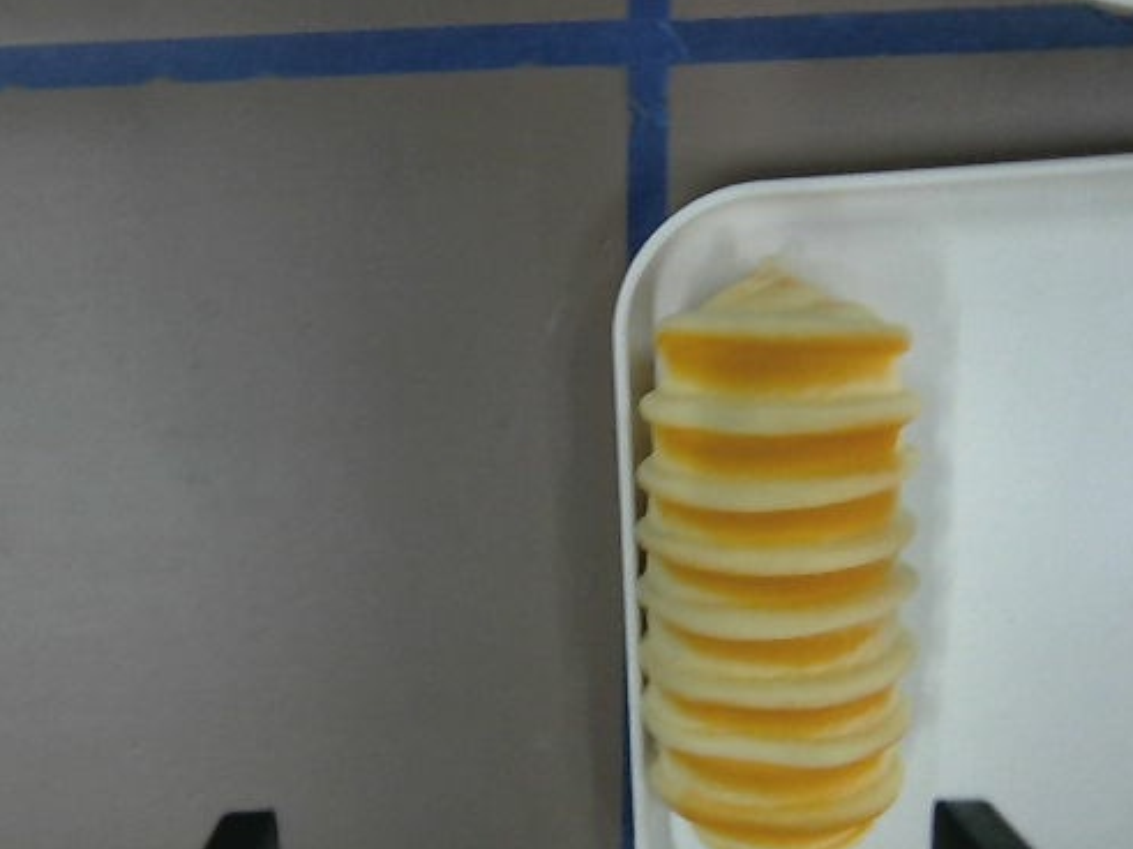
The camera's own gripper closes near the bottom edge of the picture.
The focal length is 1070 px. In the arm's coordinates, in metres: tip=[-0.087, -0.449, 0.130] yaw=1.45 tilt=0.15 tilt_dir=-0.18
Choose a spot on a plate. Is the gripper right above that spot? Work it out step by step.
Plate: pixel (1071, 291)
Where the gripper would land: (567, 531)
Offset right in the picture ≈ 0.125 m
Offset up in the picture ≈ 0.063 m
Picture right, in the arm's axes = (cos(yaw), sin(yaw)) = (cos(1.45), sin(1.45)) = (0.121, 0.993)
Picture up, in the arm's axes = (-sin(yaw), cos(yaw)) = (-0.993, 0.121)
Move = offset right × picture right + offset up × picture up = 0.125 × (0.121, 0.993) + 0.063 × (-0.993, 0.121) = (-0.047, 0.132) m
Target = tip + move = (-0.087, -0.449) + (-0.047, 0.132) = (-0.134, -0.317) m
Distance to move = √((-0.047)² + 0.132²) = 0.140 m
Lined up (within 0.02 m)? 0.140 ≥ 0.02, so no
